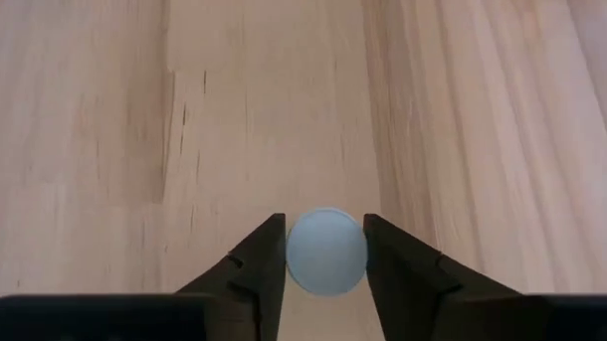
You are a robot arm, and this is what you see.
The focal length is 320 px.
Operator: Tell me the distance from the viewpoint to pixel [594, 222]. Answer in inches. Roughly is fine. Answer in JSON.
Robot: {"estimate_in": 7}
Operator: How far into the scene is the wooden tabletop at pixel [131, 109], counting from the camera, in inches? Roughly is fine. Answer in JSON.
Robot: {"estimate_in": 7}
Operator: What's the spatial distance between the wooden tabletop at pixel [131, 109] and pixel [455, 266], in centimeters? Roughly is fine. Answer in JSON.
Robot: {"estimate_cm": 16}
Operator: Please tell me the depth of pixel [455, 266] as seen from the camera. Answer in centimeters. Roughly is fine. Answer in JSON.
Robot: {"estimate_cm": 7}
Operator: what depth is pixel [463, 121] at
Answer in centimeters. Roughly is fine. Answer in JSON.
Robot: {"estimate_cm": 19}
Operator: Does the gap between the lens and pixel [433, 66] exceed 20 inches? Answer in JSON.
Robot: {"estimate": false}
